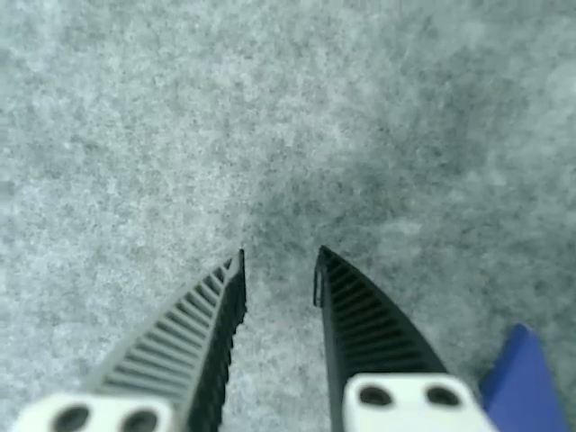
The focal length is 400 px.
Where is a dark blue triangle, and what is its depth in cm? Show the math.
Position in the image: (522, 379)
Endpoints: (481, 398), (551, 375)
Size in pixels = √((551 - 481)² + (398 - 375)²) = 74 px
Real size ≈ 2.1 cm
Depth = focal length · real size / size in pixels = 400 · 2.1 / 74 = 11.4 cm
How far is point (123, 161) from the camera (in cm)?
13.0
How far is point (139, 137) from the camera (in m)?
0.128
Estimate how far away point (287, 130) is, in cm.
12.2
